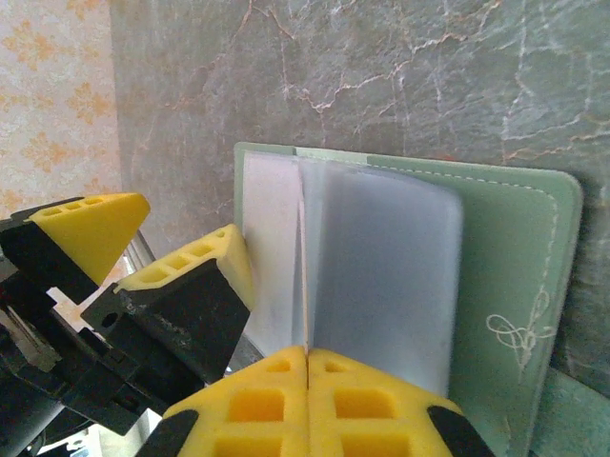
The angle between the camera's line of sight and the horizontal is 34 deg.
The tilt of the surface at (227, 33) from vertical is 90 deg.
